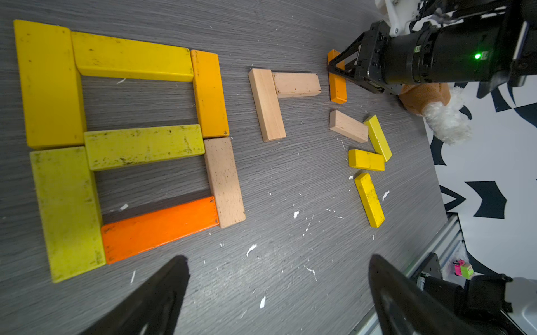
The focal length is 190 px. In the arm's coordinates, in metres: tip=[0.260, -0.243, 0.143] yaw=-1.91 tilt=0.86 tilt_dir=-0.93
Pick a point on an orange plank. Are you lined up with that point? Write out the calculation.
Orange plank: at (135, 235)
Where the gripper would land, going straight down: (209, 234)
Error right in the picture ≈ -0.065 m
Error up in the picture ≈ 0.006 m
Picture right, in the arm's axes = (cos(yaw), sin(yaw)) = (cos(-1.91), sin(-1.91)) = (-0.333, -0.943)
Picture up, in the arm's axes = (-sin(yaw), cos(yaw)) = (0.943, -0.333)
Move = error right × picture right + error up × picture up = -0.065 × (-0.333, -0.943) + 0.006 × (0.943, -0.333) = (0.027, 0.059) m
Goal = tip + move = (0.260, -0.243) + (0.027, 0.059) = (0.287, -0.184) m
Distance to move = √(0.027² + 0.059²) = 0.065 m
Lined up (within 0.02 m)? 0.065 ≥ 0.02, so no
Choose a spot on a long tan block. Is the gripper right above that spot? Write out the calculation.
Long tan block: at (261, 80)
Where the gripper would land, going straight down: (209, 234)
Error right in the picture ≈ 0.051 m
Error up in the picture ≈ 0.178 m
Picture right, in the arm's axes = (cos(yaw), sin(yaw)) = (cos(-1.91), sin(-1.91)) = (-0.333, -0.943)
Picture up, in the arm's axes = (-sin(yaw), cos(yaw)) = (0.943, -0.333)
Move = error right × picture right + error up × picture up = 0.051 × (-0.333, -0.943) + 0.178 × (0.943, -0.333) = (0.151, -0.107) m
Goal = tip + move = (0.260, -0.243) + (0.151, -0.107) = (0.411, -0.350) m
Distance to move = √(0.151² + (-0.107)²) = 0.185 m
Lined up (within 0.02 m)? 0.185 ≥ 0.02, so no
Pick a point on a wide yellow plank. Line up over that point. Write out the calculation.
Wide yellow plank: at (66, 190)
Where the gripper would land, going straight down: (209, 234)
Error right in the picture ≈ -0.110 m
Error up in the picture ≈ 0.040 m
Picture right, in the arm's axes = (cos(yaw), sin(yaw)) = (cos(-1.91), sin(-1.91)) = (-0.333, -0.943)
Picture up, in the arm's axes = (-sin(yaw), cos(yaw)) = (0.943, -0.333)
Move = error right × picture right + error up × picture up = -0.110 × (-0.333, -0.943) + 0.040 × (0.943, -0.333) = (0.074, 0.090) m
Goal = tip + move = (0.260, -0.243) + (0.074, 0.090) = (0.334, -0.153) m
Distance to move = √(0.074² + 0.090²) = 0.117 m
Lined up to begin with (within 0.02 m)? 0.117 ≥ 0.02, so no
